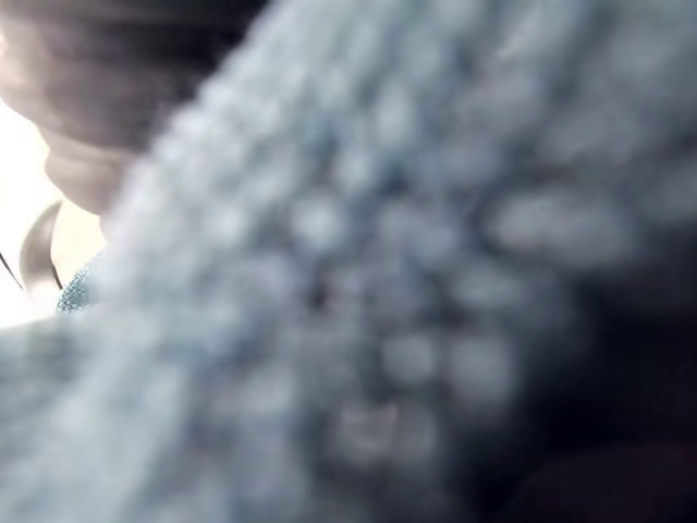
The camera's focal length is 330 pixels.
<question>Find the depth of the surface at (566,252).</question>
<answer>6.8 cm, roughly.</answer>
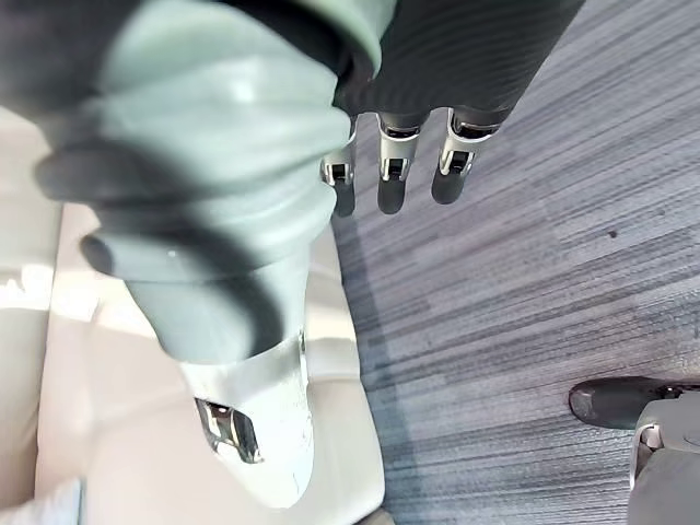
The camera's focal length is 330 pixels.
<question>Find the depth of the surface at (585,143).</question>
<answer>54.7 cm, roughly.</answer>
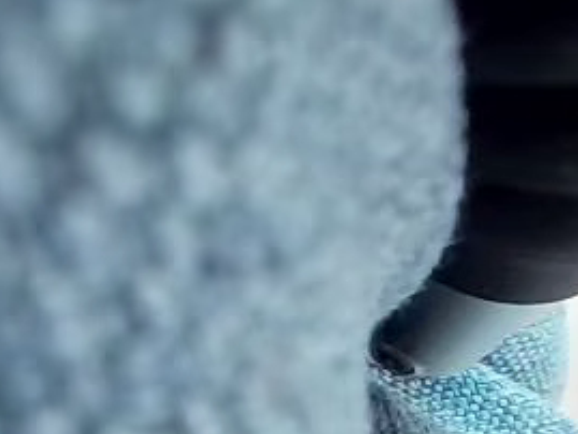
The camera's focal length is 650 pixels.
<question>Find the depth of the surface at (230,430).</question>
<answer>6.4 cm, roughly.</answer>
